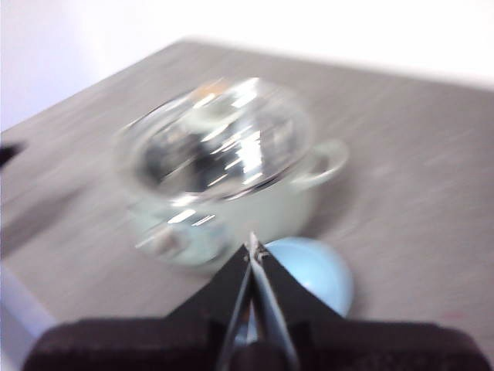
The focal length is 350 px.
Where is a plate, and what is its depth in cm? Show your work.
Position in the image: (312, 273)
Edges: (287, 237), (351, 301)
Size in pixels = sqrt((351 - 287)^2 + (301 - 237)^2) = 91 px
Physical size ≈ 10.3 cm
Depth = focal length * physical size / size in pixels = 350 * 10.3 / 91 = 39.6 cm
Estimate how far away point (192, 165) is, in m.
0.52
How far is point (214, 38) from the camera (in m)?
1.01
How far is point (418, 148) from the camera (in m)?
0.58
